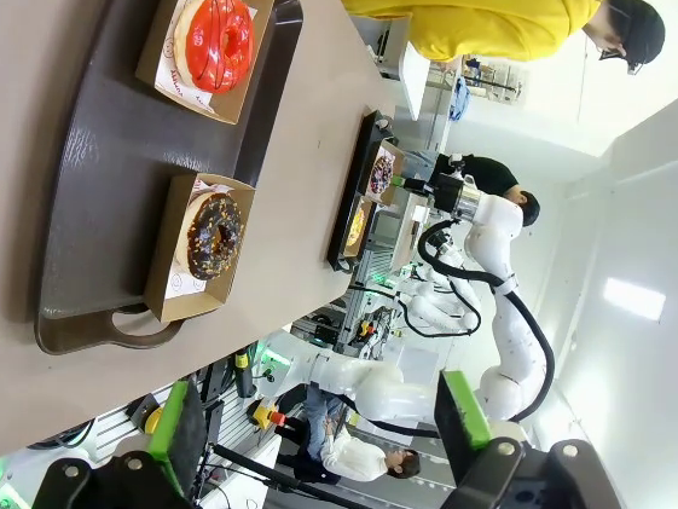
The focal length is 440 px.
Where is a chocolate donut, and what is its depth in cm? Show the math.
Pixel: (212, 241)
Endpoints: (200, 278), (222, 193)
Size in pixels = √((222 − 200)² + (278 − 193)²) = 88 px
Actual size ≈ 8.9 cm
Distance from the camera = focal length × actual size / size in pixels = 440 × 8.9 / 88 = 44.5 cm
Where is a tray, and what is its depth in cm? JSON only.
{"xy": [131, 138], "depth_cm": 33.3}
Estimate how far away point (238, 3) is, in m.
0.349
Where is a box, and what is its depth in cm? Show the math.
Pixel: (198, 304)
Endpoints: (181, 318), (216, 175)
Size in pixels = √((216 − 181)² + (318 − 175)²) = 147 px
Actual size ≈ 15.1 cm
Distance from the camera = focal length × actual size / size in pixels = 440 × 15.1 / 147 = 45.2 cm
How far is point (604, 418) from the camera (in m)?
2.595
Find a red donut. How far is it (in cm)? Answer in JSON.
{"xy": [214, 27], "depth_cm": 33.0}
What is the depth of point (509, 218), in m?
1.021
